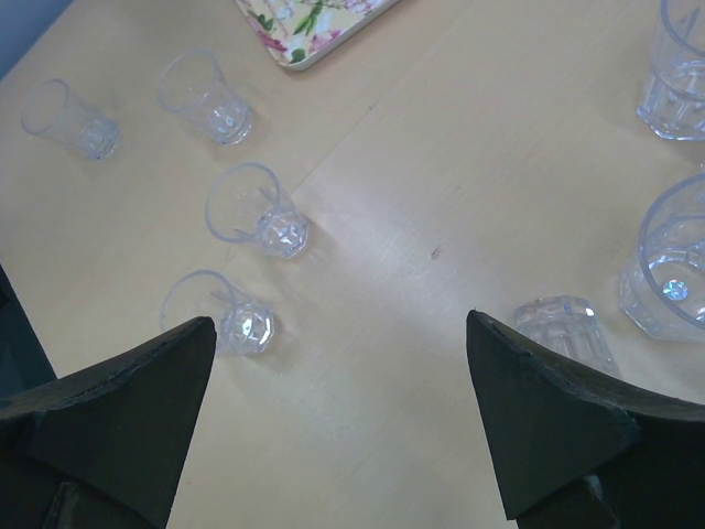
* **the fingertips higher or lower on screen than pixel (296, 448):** higher
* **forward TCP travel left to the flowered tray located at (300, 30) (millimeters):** 392
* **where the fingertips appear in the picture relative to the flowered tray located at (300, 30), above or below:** below
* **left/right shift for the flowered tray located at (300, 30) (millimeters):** 49 left
